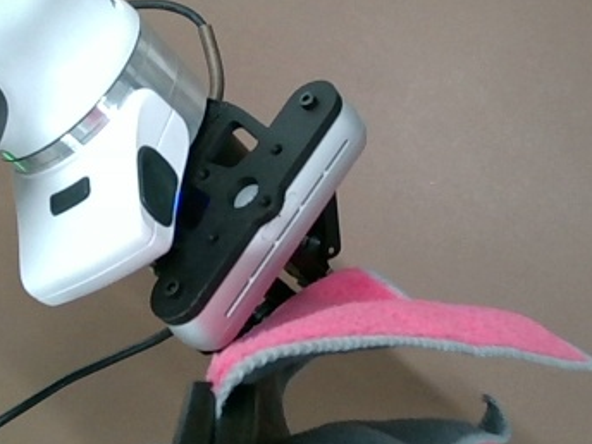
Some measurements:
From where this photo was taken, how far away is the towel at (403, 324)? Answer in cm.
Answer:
18.5 centimeters
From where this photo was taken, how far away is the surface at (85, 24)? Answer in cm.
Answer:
24.4 centimeters
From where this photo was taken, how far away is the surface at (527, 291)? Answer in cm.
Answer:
54.2 centimeters
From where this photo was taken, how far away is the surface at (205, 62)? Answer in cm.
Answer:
62.5 centimeters
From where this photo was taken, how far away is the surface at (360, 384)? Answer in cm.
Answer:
56.2 centimeters
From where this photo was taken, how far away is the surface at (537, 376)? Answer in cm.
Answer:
53.3 centimeters
